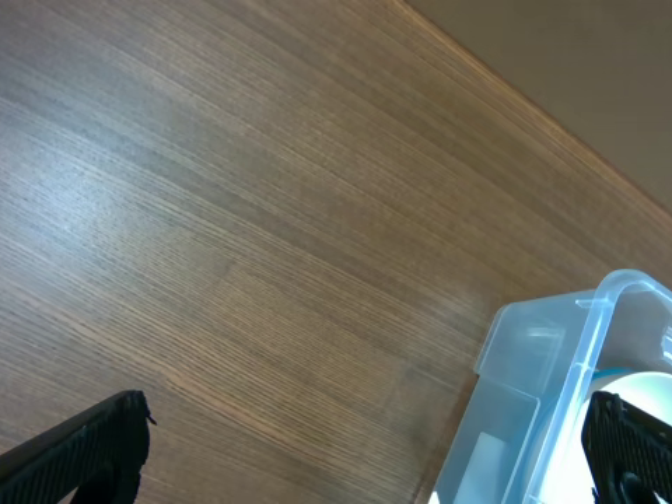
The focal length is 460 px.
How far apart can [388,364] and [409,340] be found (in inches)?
1.05

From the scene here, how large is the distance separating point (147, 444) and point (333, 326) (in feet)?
0.880

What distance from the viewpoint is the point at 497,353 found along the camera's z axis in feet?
1.249

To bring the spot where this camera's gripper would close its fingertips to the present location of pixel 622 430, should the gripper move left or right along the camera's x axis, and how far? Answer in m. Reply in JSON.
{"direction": "right", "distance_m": 0.045}

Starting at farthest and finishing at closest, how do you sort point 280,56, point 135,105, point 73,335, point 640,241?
1. point 640,241
2. point 280,56
3. point 135,105
4. point 73,335

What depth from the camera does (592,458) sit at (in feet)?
0.290

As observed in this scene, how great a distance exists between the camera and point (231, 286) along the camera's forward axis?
35.0 centimetres

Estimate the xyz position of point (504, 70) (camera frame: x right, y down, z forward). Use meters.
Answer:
(0.159, -0.170, 0.414)

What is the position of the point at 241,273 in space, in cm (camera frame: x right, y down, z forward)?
(-7.1, 1.7, 35.3)

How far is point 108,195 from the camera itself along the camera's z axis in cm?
33.9

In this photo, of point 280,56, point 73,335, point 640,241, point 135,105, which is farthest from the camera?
point 640,241

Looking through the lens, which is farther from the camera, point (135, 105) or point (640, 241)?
point (640, 241)

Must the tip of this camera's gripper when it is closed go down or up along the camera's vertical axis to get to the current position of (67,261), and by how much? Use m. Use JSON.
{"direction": "up", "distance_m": 0.028}

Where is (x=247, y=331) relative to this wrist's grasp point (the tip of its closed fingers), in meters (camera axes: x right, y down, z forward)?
(-0.073, 0.026, 0.254)

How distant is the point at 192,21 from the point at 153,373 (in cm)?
27.1

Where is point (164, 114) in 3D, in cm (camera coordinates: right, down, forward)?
(-12.9, -10.4, 35.4)

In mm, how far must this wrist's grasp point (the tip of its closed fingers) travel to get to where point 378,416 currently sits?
288

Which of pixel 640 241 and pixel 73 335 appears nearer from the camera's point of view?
pixel 73 335

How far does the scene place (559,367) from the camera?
0.892ft

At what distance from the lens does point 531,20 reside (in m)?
0.347

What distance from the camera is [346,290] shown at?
0.370 m

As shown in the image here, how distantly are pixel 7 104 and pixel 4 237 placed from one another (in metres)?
0.093

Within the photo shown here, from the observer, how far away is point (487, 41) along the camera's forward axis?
1.300ft

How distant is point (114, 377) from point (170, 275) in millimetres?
79

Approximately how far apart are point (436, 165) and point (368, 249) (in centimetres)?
10.0

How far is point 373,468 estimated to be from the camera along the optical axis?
35.8 cm
